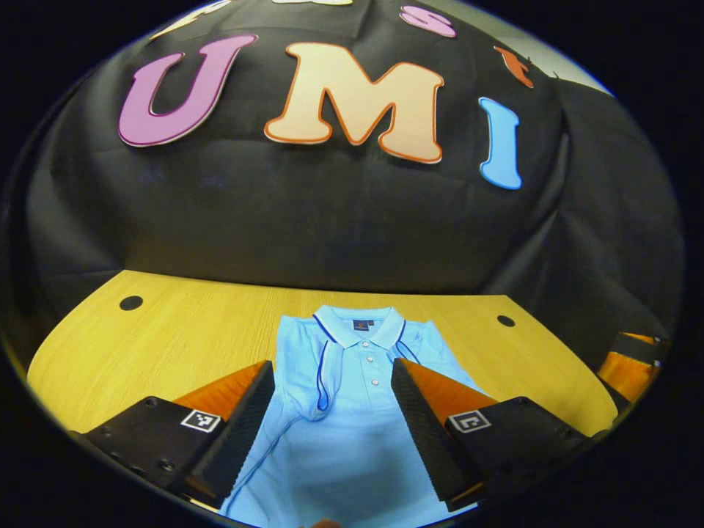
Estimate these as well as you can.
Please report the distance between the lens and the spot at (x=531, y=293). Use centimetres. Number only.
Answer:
67
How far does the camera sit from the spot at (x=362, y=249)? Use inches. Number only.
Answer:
18
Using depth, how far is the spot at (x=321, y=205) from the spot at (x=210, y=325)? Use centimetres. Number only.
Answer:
30
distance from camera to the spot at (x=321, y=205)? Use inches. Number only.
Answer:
16
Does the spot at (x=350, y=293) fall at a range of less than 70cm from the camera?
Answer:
yes
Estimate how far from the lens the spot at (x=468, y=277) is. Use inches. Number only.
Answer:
22
